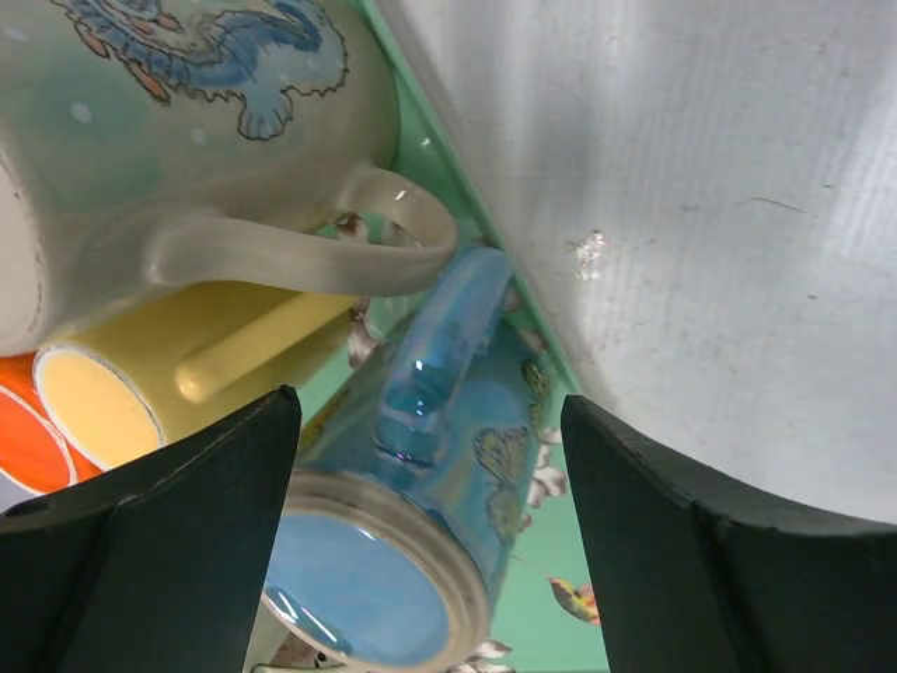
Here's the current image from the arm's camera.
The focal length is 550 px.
What about the cream dragon mug seen at [168, 126], within 3.8 centimetres of the jaw tips? no
The green tray seen at [561, 568]: nearer than 35 centimetres to the end effector's fingertips? yes
Tell me how far the end effector's fingertips are from the blue butterfly mug seen at [435, 491]. It's 2.4 centimetres.
